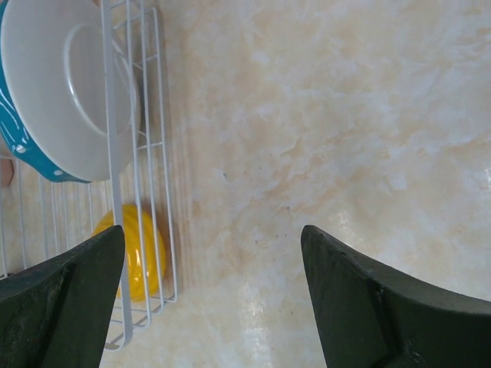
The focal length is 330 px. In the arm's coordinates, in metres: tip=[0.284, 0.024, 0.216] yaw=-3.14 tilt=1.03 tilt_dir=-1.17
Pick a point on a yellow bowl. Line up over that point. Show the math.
Yellow bowl: at (150, 268)
Spot straight below the gripper: (329, 216)
Offset right in the image ≈ -0.194 m
Offset up in the image ≈ -0.066 m
Image right, in the arm's axes = (cos(yaw), sin(yaw)) = (cos(-3.14), sin(-3.14)) = (-1.000, -0.002)
Image up, in the arm's axes = (-sin(yaw), cos(yaw)) = (0.002, -1.000)
Move = offset right · image right + offset up · image up = -0.194 · (-1.000, -0.002) + (-0.066) · (0.002, -1.000) = (0.194, 0.066) m
New position = tip + move = (0.284, 0.024) + (0.194, 0.066) = (0.478, 0.090) m
Length of the move = √(0.194² + 0.066²) = 0.205 m
Lined up already (within 0.02 m)? 0.205 ≥ 0.02, so no
